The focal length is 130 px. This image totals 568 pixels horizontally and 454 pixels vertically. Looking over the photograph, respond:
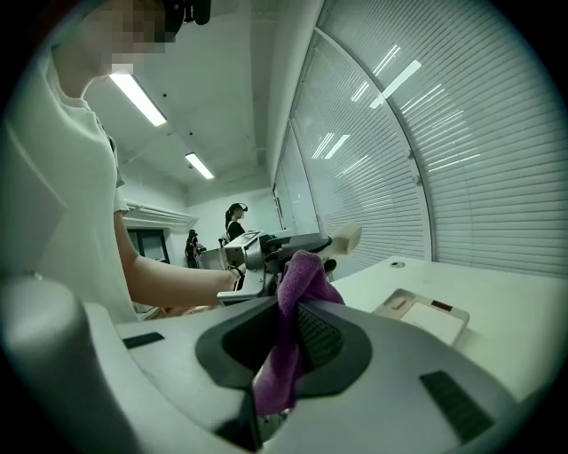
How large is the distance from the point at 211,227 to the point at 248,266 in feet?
15.29

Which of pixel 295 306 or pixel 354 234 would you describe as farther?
pixel 354 234

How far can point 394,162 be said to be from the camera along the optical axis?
17.89 inches

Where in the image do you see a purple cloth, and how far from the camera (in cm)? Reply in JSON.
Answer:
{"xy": [300, 288], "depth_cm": 9.4}

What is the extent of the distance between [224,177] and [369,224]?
15.567ft

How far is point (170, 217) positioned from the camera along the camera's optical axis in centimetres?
293.5

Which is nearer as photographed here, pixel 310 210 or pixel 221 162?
pixel 310 210

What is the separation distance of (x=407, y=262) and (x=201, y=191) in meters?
5.27

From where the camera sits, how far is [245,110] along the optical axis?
2.04 meters

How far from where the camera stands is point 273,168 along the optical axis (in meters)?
3.12

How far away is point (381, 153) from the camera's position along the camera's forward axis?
0.51 meters

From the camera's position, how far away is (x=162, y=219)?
9.122 ft

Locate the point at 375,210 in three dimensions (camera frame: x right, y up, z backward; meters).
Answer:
(0.496, 0.102, -0.647)

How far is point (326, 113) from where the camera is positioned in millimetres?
783

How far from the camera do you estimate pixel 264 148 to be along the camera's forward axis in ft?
11.27

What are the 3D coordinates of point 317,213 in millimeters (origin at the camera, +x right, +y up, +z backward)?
(353, 175, -1437)

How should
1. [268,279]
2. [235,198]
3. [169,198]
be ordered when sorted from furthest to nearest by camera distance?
[235,198], [169,198], [268,279]

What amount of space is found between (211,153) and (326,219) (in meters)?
3.56
